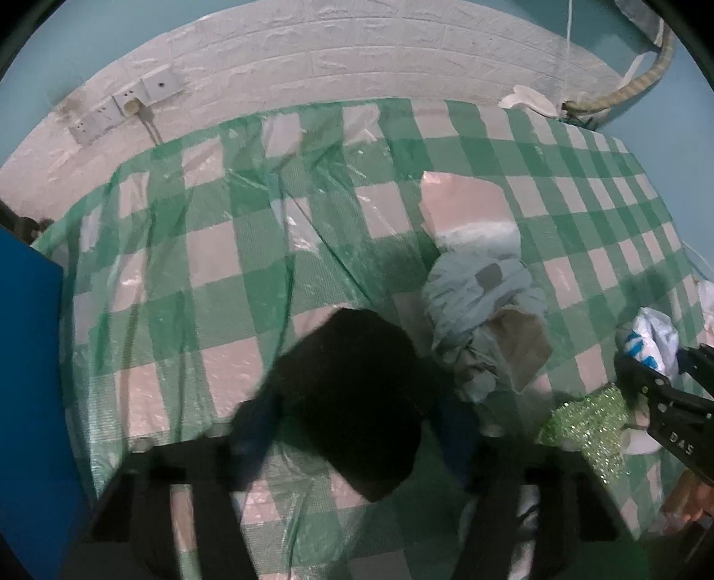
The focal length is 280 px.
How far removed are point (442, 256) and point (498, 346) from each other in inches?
1.99

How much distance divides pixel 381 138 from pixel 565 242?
0.155 m

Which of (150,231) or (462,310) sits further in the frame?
(150,231)

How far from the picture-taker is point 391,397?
86 mm

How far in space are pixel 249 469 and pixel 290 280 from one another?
9.2 cm

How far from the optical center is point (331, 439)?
0.285 ft

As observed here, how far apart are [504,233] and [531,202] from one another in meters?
0.091

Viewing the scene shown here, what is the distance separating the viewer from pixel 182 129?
50.3 cm

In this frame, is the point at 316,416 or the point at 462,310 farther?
the point at 462,310

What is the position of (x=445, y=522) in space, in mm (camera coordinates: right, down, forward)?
(47, 119, 102)

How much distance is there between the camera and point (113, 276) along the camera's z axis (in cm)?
12.0

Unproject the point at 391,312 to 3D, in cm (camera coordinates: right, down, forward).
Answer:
(1.7, 1.1, 14.0)

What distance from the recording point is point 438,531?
99 mm

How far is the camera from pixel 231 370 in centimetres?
12.1

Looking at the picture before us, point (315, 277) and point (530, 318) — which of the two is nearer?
point (530, 318)

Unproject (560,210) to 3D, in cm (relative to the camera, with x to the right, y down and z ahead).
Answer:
(16.2, -6.6, 17.4)

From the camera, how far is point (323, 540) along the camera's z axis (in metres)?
0.095

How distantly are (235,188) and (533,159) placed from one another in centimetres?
22.9

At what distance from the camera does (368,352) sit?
3.61 inches

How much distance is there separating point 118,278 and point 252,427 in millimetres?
125

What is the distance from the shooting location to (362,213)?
0.510 ft

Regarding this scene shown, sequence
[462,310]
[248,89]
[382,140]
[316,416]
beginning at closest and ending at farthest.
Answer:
[316,416] → [462,310] → [382,140] → [248,89]

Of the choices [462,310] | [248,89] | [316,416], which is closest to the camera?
[316,416]
